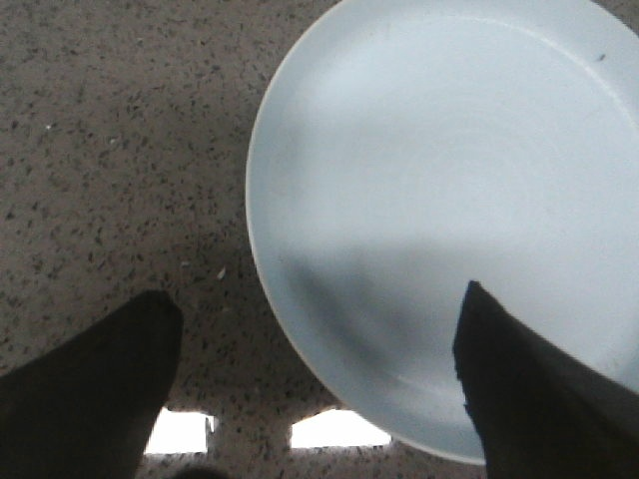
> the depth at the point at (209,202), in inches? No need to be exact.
8 in
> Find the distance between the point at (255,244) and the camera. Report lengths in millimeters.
169 mm
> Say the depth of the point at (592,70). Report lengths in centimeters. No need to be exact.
22 cm
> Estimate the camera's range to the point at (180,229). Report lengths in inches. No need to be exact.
7 in
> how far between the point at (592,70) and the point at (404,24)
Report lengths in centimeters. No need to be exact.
9 cm
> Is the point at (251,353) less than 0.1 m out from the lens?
no
